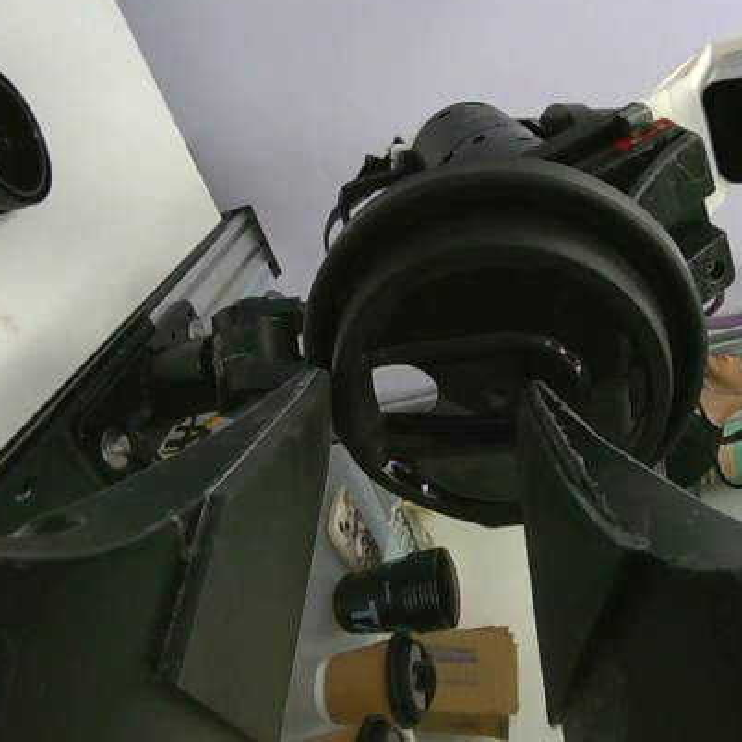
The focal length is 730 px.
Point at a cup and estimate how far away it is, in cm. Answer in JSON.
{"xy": [410, 593], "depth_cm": 77.8}
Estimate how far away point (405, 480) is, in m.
0.17
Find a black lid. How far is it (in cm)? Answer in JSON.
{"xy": [410, 672], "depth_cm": 72.5}
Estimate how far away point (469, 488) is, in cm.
16.7
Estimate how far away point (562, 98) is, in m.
0.77
